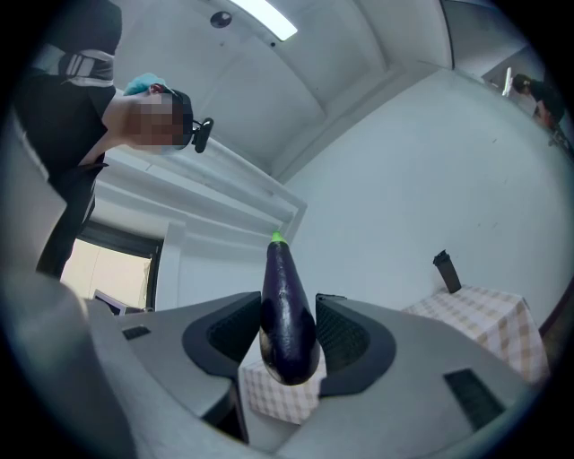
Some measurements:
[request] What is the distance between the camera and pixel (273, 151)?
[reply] Around 209 cm.
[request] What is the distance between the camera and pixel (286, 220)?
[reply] Around 146 cm.
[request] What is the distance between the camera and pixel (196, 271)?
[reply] Around 76 cm.
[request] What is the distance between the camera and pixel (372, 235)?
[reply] Around 88 cm.
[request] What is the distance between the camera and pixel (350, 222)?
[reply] Around 102 cm.
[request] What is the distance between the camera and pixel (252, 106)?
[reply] Around 145 cm.
